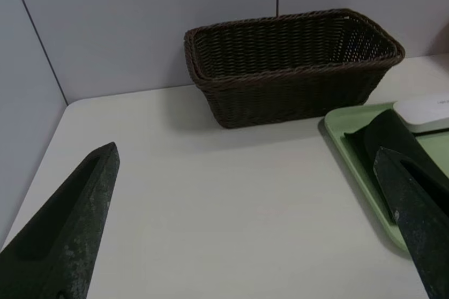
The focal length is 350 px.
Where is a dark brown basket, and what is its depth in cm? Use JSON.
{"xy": [259, 64], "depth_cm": 61.5}
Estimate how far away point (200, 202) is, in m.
0.423
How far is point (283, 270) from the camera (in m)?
0.342
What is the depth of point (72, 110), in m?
0.626
